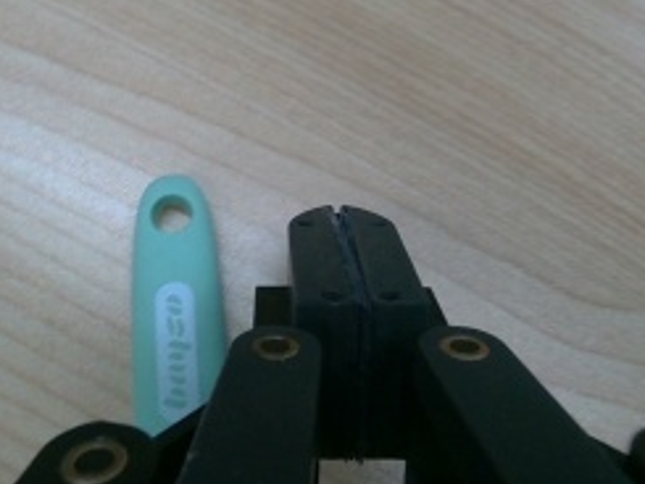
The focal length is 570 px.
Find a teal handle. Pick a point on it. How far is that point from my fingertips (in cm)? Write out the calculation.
Where the fingertips would meet: pixel (333, 251), depth ≈ 11.2 cm
Teal handle: pixel (180, 338), depth ≈ 10.5 cm
Forward = object depth - fingertip depth = 10.5 - 11.2 = -0.7 cm
Right of the fingertips ≈ -2.9 cm
Down from the fingertips ≈ 1.6 cm
Total distance = √(forward² + right² + down²) = √((-0.7)² + (-2.9)² + 1.6²) = 3.4 cm
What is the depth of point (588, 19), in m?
0.14
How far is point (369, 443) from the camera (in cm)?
7.8
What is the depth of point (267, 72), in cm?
12.8
